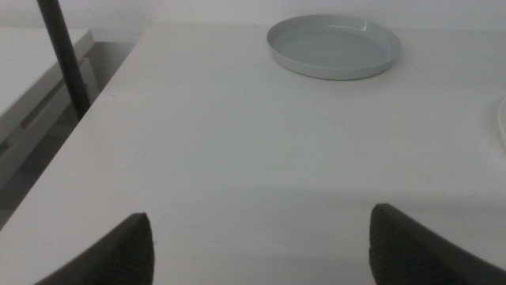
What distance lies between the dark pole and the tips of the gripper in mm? 352 mm
